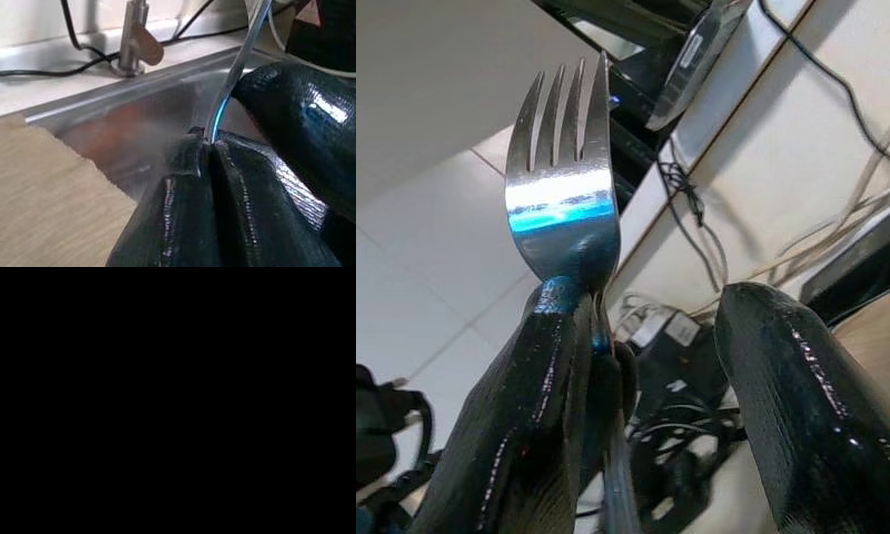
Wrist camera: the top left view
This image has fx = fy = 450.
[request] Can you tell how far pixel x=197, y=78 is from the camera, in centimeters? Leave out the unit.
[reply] 63.6
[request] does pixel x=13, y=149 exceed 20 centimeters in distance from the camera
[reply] Yes
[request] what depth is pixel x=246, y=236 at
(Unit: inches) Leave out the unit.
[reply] 2.5
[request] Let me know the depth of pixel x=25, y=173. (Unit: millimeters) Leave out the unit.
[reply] 355
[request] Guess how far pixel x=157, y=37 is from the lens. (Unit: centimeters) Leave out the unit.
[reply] 68.0
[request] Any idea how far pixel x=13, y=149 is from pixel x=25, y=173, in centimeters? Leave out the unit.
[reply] 3.4
